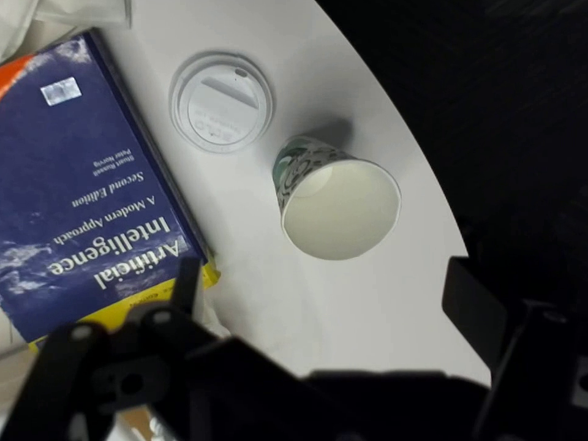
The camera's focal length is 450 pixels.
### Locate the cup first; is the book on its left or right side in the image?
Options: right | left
left

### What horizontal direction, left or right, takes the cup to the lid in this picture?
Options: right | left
left

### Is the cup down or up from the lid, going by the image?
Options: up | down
down

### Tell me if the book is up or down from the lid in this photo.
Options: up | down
down

